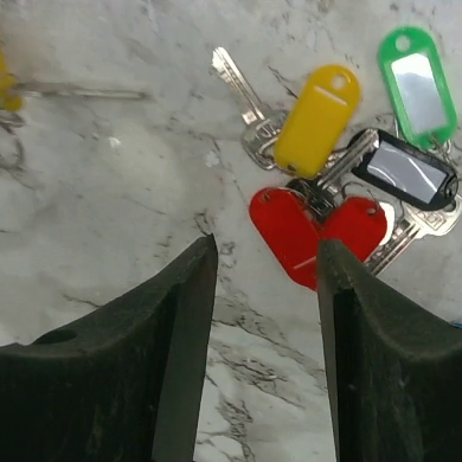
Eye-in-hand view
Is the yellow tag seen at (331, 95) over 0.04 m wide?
no
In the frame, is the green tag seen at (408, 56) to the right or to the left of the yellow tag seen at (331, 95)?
right
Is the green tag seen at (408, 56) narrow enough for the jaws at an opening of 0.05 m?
yes
